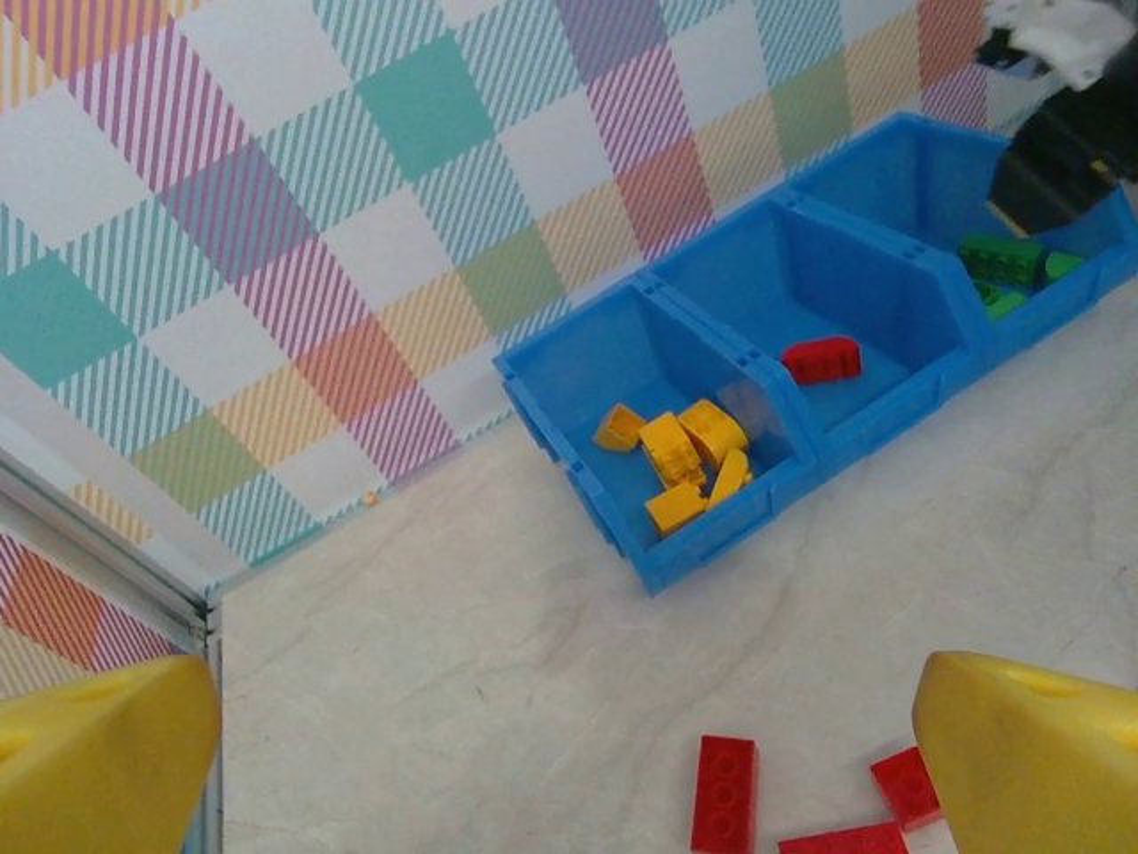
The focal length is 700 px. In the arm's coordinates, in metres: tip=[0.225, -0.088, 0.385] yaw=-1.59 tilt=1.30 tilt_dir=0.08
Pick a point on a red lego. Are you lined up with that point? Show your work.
Red lego: at (724, 822)
Where the gripper would land, going straight down: below the image
Error right in the image ≈ -0.030 m
Error up in the image ≈ 0.091 m
Image right, in the arm's axes = (cos(yaw), sin(yaw)) = (cos(-1.59), sin(-1.59)) = (-0.019, -1.000)
Image up, in the arm's axes = (-sin(yaw), cos(yaw)) = (1.000, -0.019)
Move = error right × image right + error up × image up = -0.030 × (-0.019, -1.000) + 0.091 × (1.000, -0.019) = (0.092, 0.028) m
New position = tip + move = (0.225, -0.088) + (0.092, 0.028) = (0.317, -0.060) m
Distance to move = √(0.092² + 0.028²) = 0.096 m
Lined up (within 0.02 m)? 0.096 ≥ 0.02, so no
